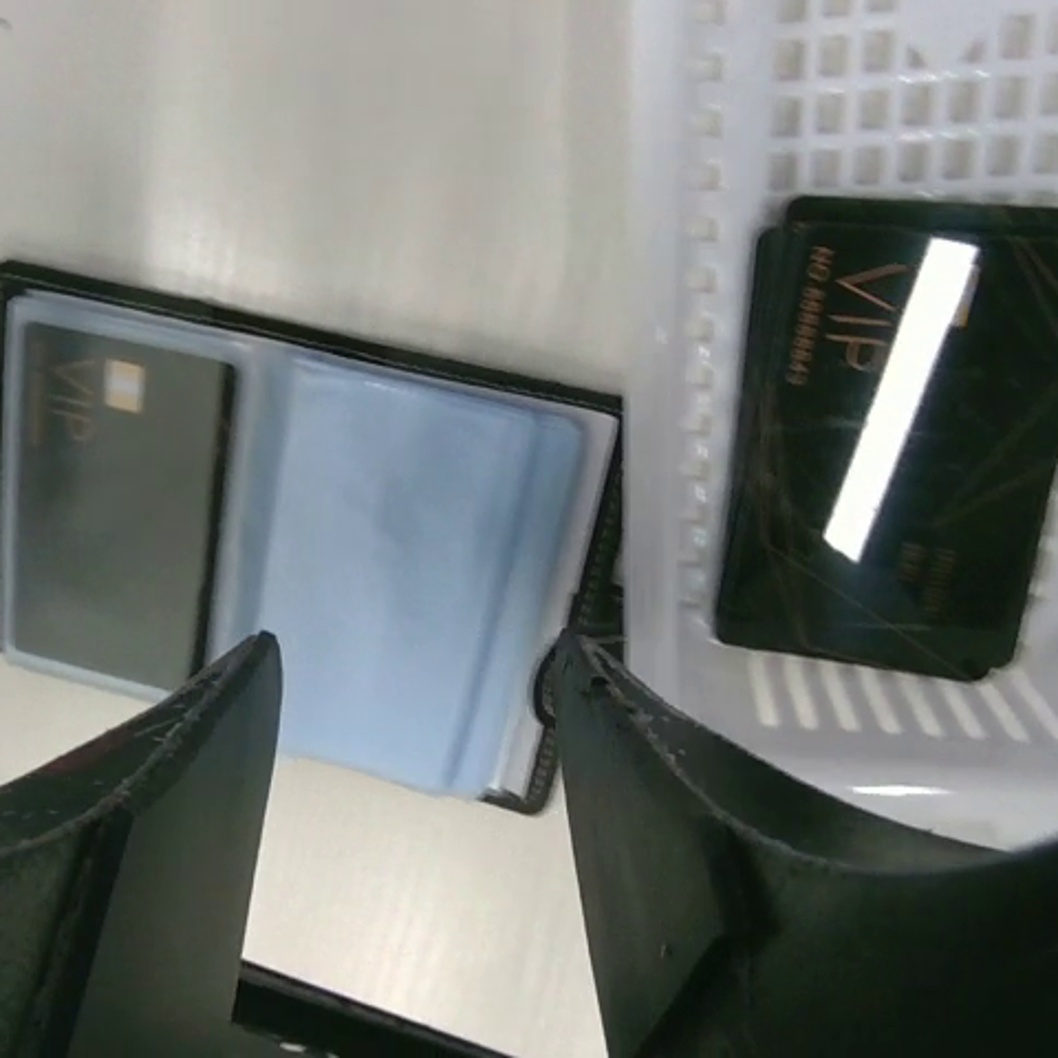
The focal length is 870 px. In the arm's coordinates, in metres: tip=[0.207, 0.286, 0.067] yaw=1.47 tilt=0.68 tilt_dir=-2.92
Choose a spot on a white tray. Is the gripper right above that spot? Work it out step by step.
White tray: at (770, 100)
Going straight down, the gripper lands at: (469, 582)
Gap right in the picture ≈ 0.055 m
Gap up in the picture ≈ 0.097 m
Picture right, in the arm's axes = (cos(yaw), sin(yaw)) = (cos(1.47), sin(1.47)) = (0.101, 0.995)
Picture up, in the arm's axes = (-sin(yaw), cos(yaw)) = (-0.995, 0.101)
Move = gap right × picture right + gap up × picture up = 0.055 × (0.101, 0.995) + 0.097 × (-0.995, 0.101) = (-0.091, 0.065) m
Target = tip + move = (0.207, 0.286) + (-0.091, 0.065) = (0.116, 0.351) m
Distance to move = √((-0.091)² + 0.065²) = 0.112 m
Lined up (within 0.02 m)? 0.112 ≥ 0.02, so no
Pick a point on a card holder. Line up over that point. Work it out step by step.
Card holder: at (210, 474)
Going straight down, the gripper lands at: (469, 582)
Gap right in the picture ≈ -0.062 m
Gap up in the picture ≈ 0.022 m
Picture right, in the arm's axes = (cos(yaw), sin(yaw)) = (cos(1.47), sin(1.47)) = (0.101, 0.995)
Picture up, in the arm's axes = (-sin(yaw), cos(yaw)) = (-0.995, 0.101)
Move = gap right × picture right + gap up × picture up = -0.062 × (0.101, 0.995) + 0.022 × (-0.995, 0.101) = (-0.028, -0.059) m
Target = tip + move = (0.207, 0.286) + (-0.028, -0.059) = (0.179, 0.227) m
Distance to move = √((-0.028)² + (-0.059)²) = 0.065 m
Lined up already (within 0.02 m)? 0.065 ≥ 0.02, so no
